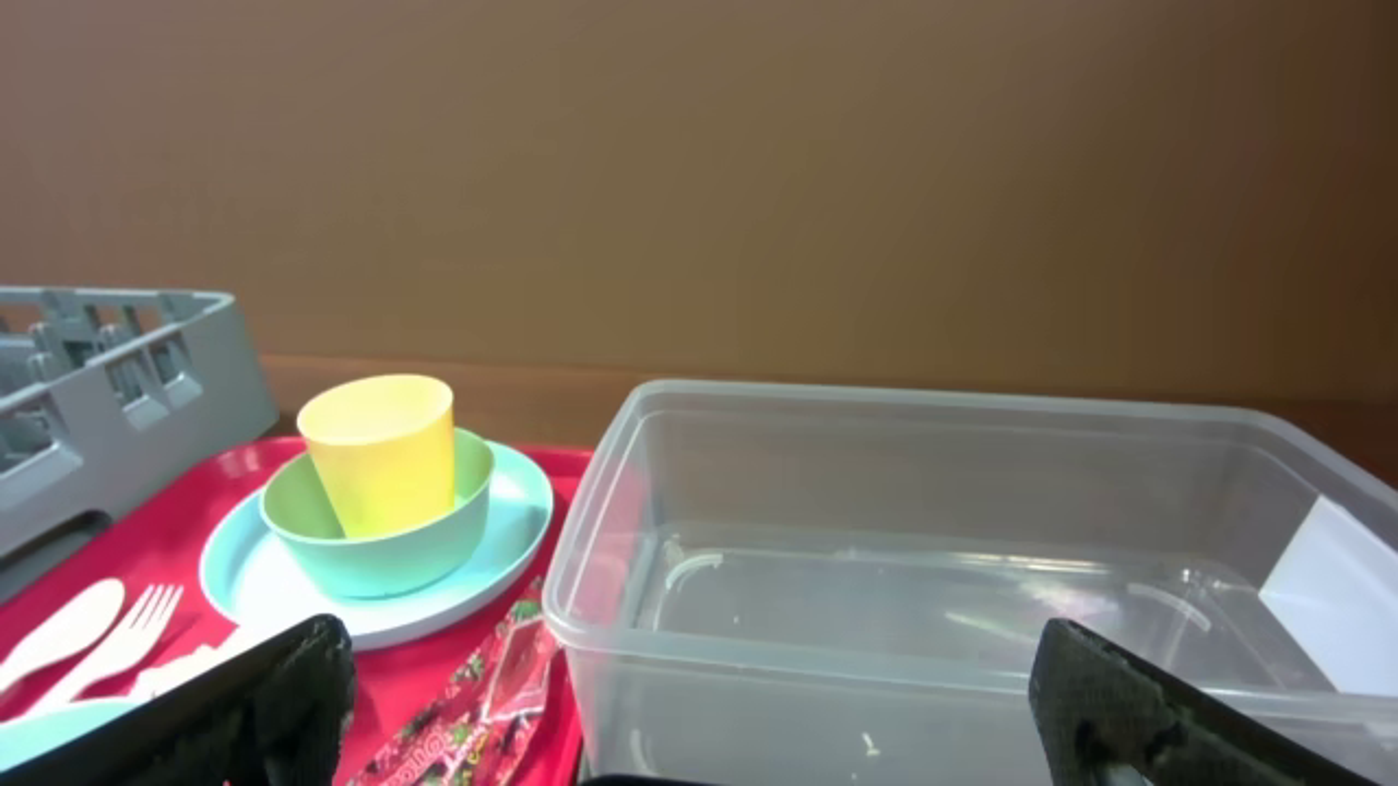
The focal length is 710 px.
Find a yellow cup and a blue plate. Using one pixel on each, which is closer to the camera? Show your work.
Yellow cup: pixel (381, 503), depth ≈ 35.0 cm
Blue plate: pixel (36, 732), depth ≈ 28.1 cm
Compare the depths: 28.1 < 35.0
Answer: blue plate
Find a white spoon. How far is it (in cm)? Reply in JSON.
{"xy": [75, 625], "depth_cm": 33.6}
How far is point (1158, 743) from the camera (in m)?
0.070
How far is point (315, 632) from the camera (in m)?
0.087
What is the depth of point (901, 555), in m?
0.387
